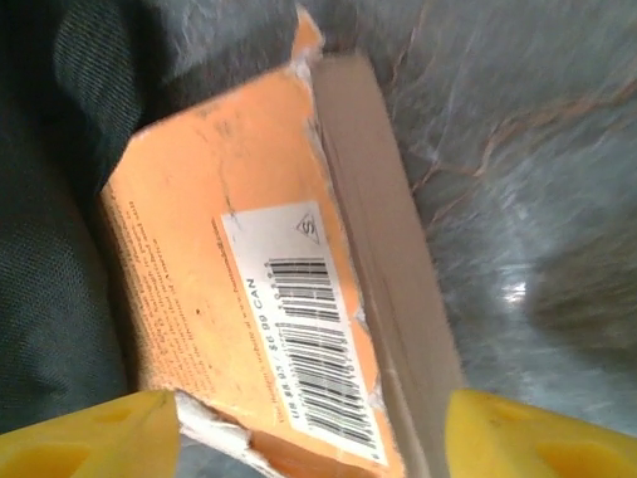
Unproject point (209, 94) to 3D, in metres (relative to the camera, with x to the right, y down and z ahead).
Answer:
(-0.029, -0.039, 0.130)

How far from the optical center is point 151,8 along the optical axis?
0.130 meters

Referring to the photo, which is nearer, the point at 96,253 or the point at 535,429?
the point at 535,429

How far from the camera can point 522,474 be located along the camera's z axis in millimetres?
63

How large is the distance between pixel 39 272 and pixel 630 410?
0.144 meters

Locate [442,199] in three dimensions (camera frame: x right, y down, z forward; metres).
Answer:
(0.025, -0.008, 0.100)

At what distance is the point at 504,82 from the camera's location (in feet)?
0.271

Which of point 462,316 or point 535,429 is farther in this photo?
point 462,316

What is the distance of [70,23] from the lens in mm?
116

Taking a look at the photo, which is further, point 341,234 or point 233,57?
point 233,57

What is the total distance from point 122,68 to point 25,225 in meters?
0.049

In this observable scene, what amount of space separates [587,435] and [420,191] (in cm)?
5.2

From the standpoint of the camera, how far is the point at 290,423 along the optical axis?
0.122m

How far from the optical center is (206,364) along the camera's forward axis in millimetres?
141

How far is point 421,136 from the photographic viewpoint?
0.318 feet

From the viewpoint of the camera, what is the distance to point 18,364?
0.143 meters

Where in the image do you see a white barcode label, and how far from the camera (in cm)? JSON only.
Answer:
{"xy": [310, 332], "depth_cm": 10.3}

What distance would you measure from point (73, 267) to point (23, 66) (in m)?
0.059
